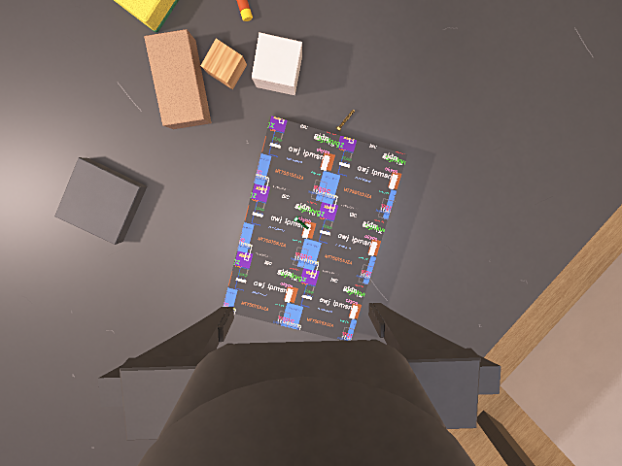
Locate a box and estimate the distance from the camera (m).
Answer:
[178, 79], 0.403 m

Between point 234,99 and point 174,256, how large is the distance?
8.15 inches

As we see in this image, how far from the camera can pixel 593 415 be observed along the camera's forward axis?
1074mm

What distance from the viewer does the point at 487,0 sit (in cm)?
43.1

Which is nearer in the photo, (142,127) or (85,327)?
(142,127)

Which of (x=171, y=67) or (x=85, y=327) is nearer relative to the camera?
(x=171, y=67)

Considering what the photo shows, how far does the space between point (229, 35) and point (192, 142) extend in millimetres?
130

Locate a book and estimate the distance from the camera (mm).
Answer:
[335, 239], 440 mm

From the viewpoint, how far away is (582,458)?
102.4 centimetres

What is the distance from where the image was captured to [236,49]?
0.433m

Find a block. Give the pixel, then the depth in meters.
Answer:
[224, 64], 0.404 meters

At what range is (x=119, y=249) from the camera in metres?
0.466

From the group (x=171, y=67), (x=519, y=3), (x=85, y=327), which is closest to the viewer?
(x=171, y=67)

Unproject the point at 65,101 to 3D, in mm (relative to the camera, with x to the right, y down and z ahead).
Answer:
(-288, -155, 438)

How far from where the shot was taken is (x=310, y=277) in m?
0.447

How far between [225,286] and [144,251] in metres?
0.110

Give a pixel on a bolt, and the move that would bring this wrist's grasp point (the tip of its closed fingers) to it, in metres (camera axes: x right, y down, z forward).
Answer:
(300, 222), offset (-0.008, -0.043, 0.283)

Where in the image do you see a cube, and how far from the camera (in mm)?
[277, 63], 393 mm

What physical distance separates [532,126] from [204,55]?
15.79 inches

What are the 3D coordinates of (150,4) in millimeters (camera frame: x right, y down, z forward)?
(-169, -241, 392)

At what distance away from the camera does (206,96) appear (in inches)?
17.33

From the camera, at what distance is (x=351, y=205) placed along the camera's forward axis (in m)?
0.434
